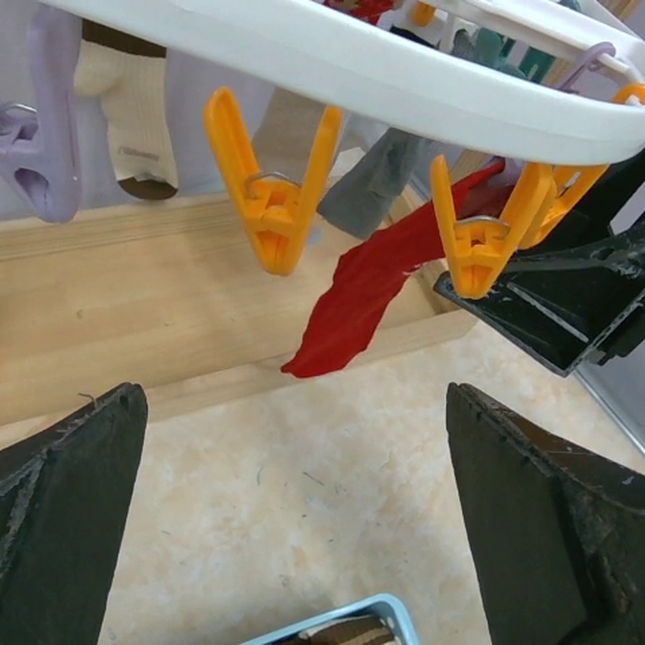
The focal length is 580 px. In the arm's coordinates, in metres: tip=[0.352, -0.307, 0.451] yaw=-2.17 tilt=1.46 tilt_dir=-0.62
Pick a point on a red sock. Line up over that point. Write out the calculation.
Red sock: pixel (378, 265)
Going straight down, the gripper lands at: (187, 616)
Error right in the image ≈ 0.068 m
Error up in the image ≈ 0.138 m
Image right, in the arm's axes = (cos(yaw), sin(yaw)) = (cos(-2.17), sin(-2.17)) = (-0.564, -0.826)
Image up, in the arm's axes = (-sin(yaw), cos(yaw)) = (0.826, -0.564)
Move = error right × image right + error up × image up = 0.068 × (-0.564, -0.826) + 0.138 × (0.826, -0.564) = (0.076, -0.134) m
Target = tip + move = (0.352, -0.307) + (0.076, -0.134) = (0.428, -0.441) m
Length of the move = √(0.076² + (-0.134)²) = 0.154 m
Already lined up (within 0.02 m)? 0.154 ≥ 0.02, so no
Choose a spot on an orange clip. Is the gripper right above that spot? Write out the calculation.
Orange clip: pixel (480, 238)
Going straight down, the gripper lands at: (187, 616)
Error right in the image ≈ 0.064 m
Error up in the image ≈ 0.066 m
Image right, in the arm's axes = (cos(yaw), sin(yaw)) = (cos(-2.17), sin(-2.17)) = (-0.564, -0.826)
Image up, in the arm's axes = (-sin(yaw), cos(yaw)) = (0.826, -0.564)
Move = error right × image right + error up × image up = 0.064 × (-0.564, -0.826) + 0.066 × (0.826, -0.564) = (0.018, -0.090) m
Target = tip + move = (0.352, -0.307) + (0.018, -0.090) = (0.370, -0.397) m
Length of the move = √(0.018² + (-0.090)²) = 0.092 m
Lined up (within 0.02 m)? 0.092 ≥ 0.02, so no
